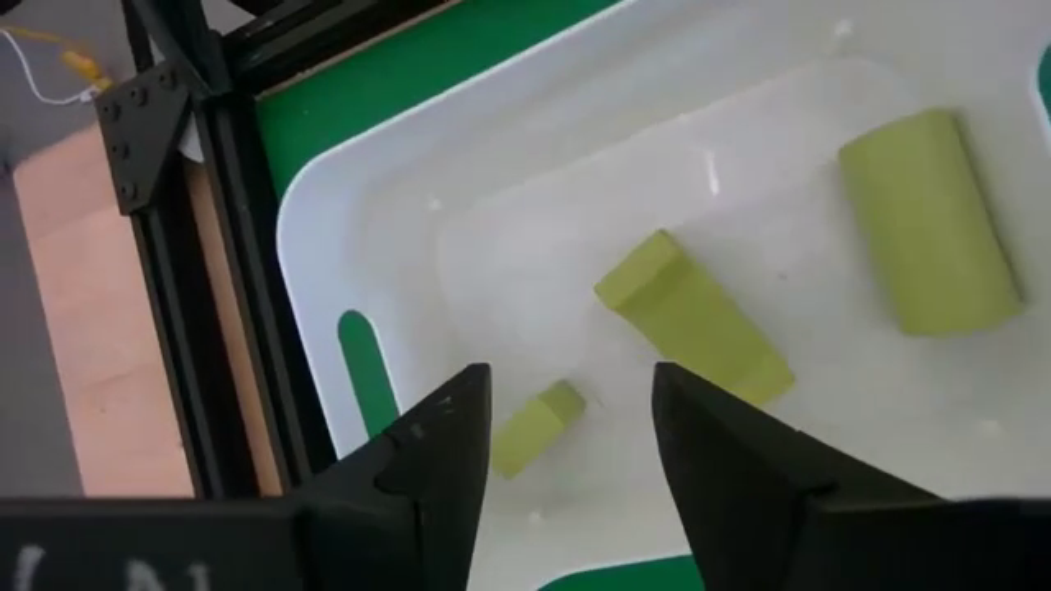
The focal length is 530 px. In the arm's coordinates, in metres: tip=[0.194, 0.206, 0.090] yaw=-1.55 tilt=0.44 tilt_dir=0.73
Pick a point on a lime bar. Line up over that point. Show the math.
Lime bar: at (659, 289)
Where the gripper would land: (631, 345)
Offset right in the picture ≈ 0.011 m
Offset up in the picture ≈ 0.021 m
Picture right, in the arm's axes = (cos(yaw), sin(yaw)) = (cos(-1.55), sin(-1.55)) = (0.021, -1.000)
Picture up, in the arm's axes = (-sin(yaw), cos(yaw)) = (1.000, 0.021)
Move = offset right × picture right + offset up × picture up = 0.011 × (0.021, -1.000) + 0.021 × (1.000, 0.021) = (0.021, -0.011) m
Goal = tip + move = (0.194, 0.206) + (0.021, -0.011) = (0.215, 0.195) m
Length of the move = √(0.021² + (-0.011)²) = 0.024 m
Already lined up (within 0.02 m)? 0.024 ≥ 0.02, so no
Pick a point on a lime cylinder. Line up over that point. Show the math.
Lime cylinder: at (913, 194)
Where the gripper would land: (631, 345)
Offset right in the picture ≈ 0.082 m
Offset up in the picture ≈ 0.047 m
Picture right, in the arm's axes = (cos(yaw), sin(yaw)) = (cos(-1.55), sin(-1.55)) = (0.021, -1.000)
Picture up, in the arm's axes = (-sin(yaw), cos(yaw)) = (1.000, 0.021)
Move = offset right × picture right + offset up × picture up = 0.082 × (0.021, -1.000) + 0.047 × (1.000, 0.021) = (0.049, -0.081) m
Goal = tip + move = (0.194, 0.206) + (0.049, -0.081) = (0.243, 0.125) m
Length of the move = √(0.049² + (-0.081)²) = 0.095 m
Already lined up (within 0.02 m)? 0.095 ≥ 0.02, so no
